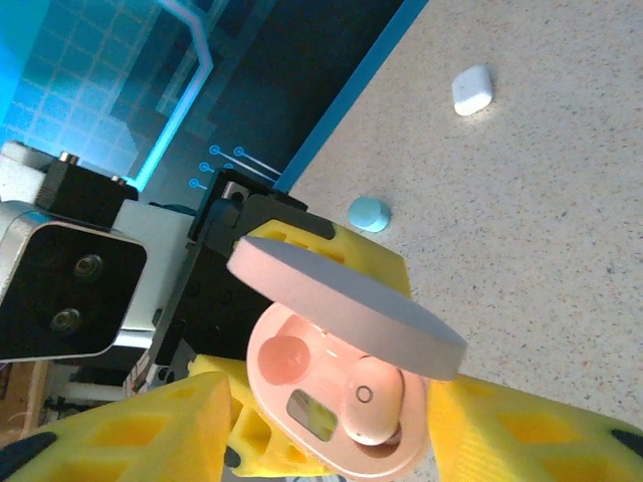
Prompt: The seated earbud @ (372, 403) is how far from the camera? Reply in plain English.
Response: Its depth is about 3.7 inches.

Prompt: The point at (177, 269) is how far from the camera? Reply in plain English.
Response: Its depth is about 6.5 inches.

Prompt: The pale blue case @ (369, 213) is how far from the camera? Reply in plain English.
Response: Its depth is about 19.8 inches.

Prompt: The white case @ (472, 89) is how far from the camera? Reply in plain English.
Response: Its depth is about 17.8 inches.

Prompt: The point at (99, 60) is how far from the camera? Reply in plain English.
Response: Its depth is about 21.6 inches.

Prompt: The point at (380, 110) is how far from the camera? Reply in plain English.
Response: Its depth is about 23.3 inches.

Prompt: depth from camera for the point at (46, 435)
Reply in plain English.
Response: 2.5 inches from the camera.

Prompt: Please tell me the depth of the point at (194, 327) as seen from the camera. Reply in plain English.
Response: Close to 6.1 inches.

